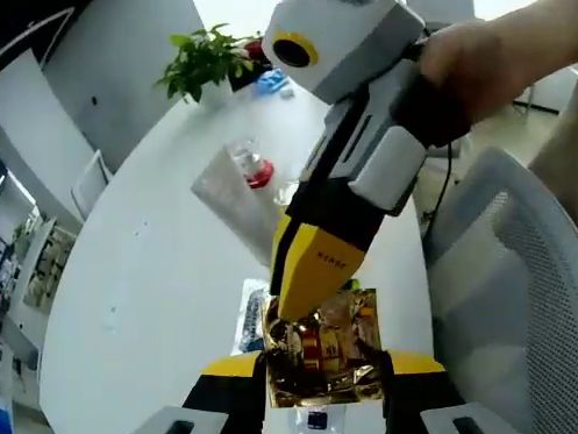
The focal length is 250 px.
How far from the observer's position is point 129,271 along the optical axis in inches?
18.18

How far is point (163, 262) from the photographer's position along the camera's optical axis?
43.6cm

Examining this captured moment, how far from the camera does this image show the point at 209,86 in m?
0.804

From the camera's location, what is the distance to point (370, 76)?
0.107 meters

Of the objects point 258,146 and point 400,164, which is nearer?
point 400,164

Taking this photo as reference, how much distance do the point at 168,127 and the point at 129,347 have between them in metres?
1.010

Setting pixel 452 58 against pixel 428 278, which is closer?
pixel 452 58

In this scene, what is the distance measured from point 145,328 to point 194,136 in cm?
64.5

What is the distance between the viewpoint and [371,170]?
0.287 feet

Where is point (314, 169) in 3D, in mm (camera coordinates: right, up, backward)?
(14, 26, -132)

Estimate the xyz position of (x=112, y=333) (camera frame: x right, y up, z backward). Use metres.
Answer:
(-0.379, -0.221, -0.372)

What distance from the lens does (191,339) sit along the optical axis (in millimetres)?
312

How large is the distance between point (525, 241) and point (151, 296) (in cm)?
55.7

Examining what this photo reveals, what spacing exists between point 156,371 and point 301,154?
483mm

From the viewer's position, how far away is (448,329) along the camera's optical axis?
214mm

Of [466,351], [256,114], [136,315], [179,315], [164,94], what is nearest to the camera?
[466,351]

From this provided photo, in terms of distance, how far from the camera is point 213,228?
0.442 m
